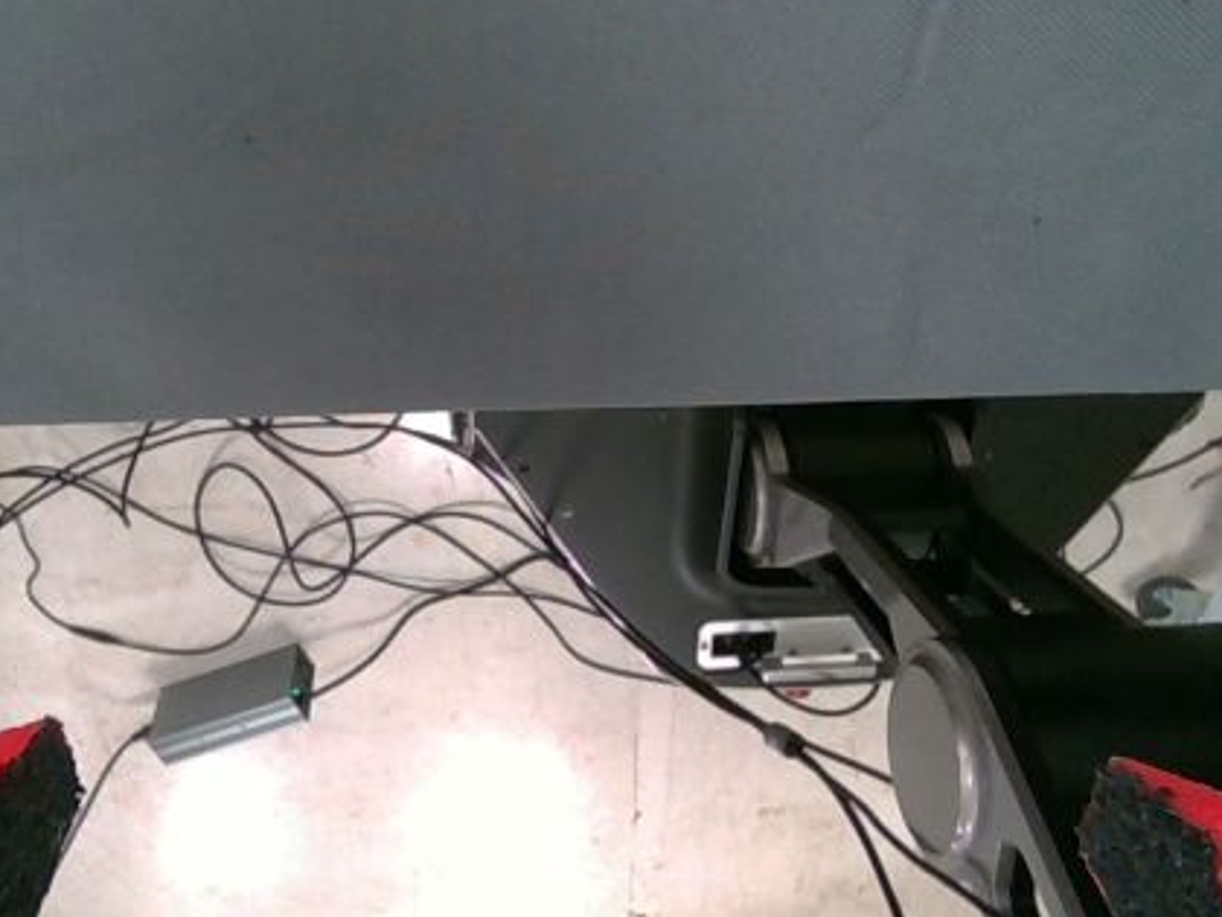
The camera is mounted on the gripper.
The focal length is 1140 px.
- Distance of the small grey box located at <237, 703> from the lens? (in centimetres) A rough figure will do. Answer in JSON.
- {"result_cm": 142}
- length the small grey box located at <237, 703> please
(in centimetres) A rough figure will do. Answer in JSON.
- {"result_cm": 22}
